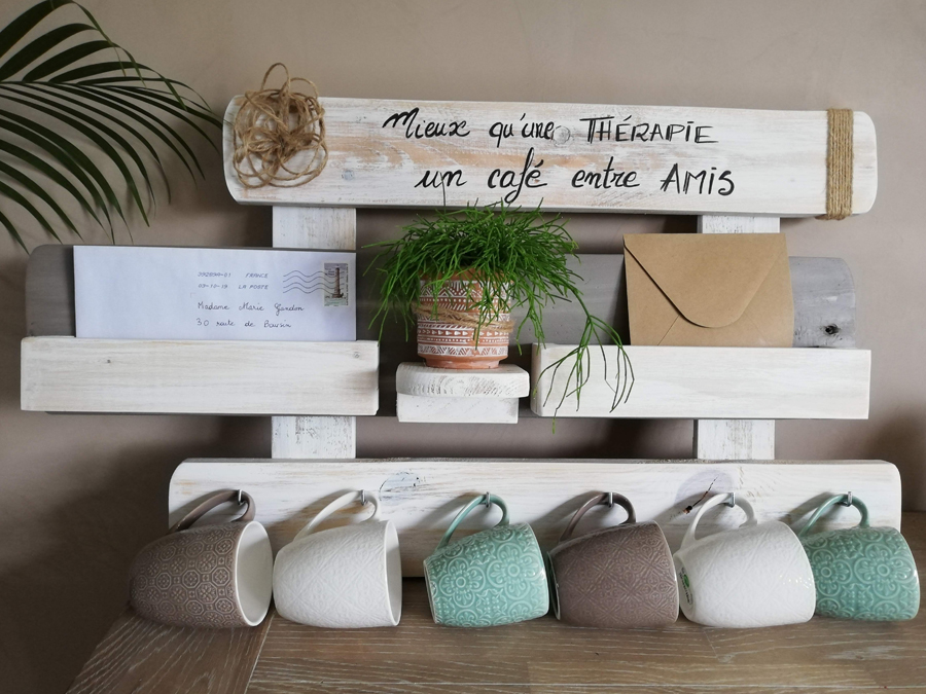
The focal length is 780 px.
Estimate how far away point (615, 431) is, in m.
0.72
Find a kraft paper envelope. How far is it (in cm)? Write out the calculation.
Pixel: (710, 289)
Edge pixels: (628, 283), (792, 297)
Apparent size = √((792 − 628)² + (297 − 283)²) = 165 px
Real size ≈ 13.7 cm
Distance = focal length × real size / apparent size = 780 × 13.7 / 165 = 64.8 cm
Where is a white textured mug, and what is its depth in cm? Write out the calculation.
Pixel: (342, 572)
Edge pixels: (277, 611), (397, 538)
Apparent size = √((397 − 277)² + (611 − 538)²) = 140 px
Real size ≈ 10.0 cm
Distance = focal length × real size / apparent size = 780 × 10.0 / 140 = 55.7 cm
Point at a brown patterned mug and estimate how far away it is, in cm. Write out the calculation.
Pixel: (206, 571)
Edge pixels: (131, 604), (270, 544)
Apparent size = √((270 − 131)² + (604 − 544)²) = 151 px
Real size ≈ 10.8 cm
Distance = focal length × real size / apparent size = 780 × 10.8 / 151 = 55.8 cm
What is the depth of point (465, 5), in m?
0.69
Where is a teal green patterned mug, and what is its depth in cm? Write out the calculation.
Pixel: (487, 574)
Edge pixels: (428, 592), (542, 556)
Apparent size = √((542 − 428)² + (592 − 556)²) = 120 px
Real size ≈ 8.5 cm
Distance = focal length × real size / apparent size = 780 × 8.5 / 120 = 55.2 cm
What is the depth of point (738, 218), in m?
0.68
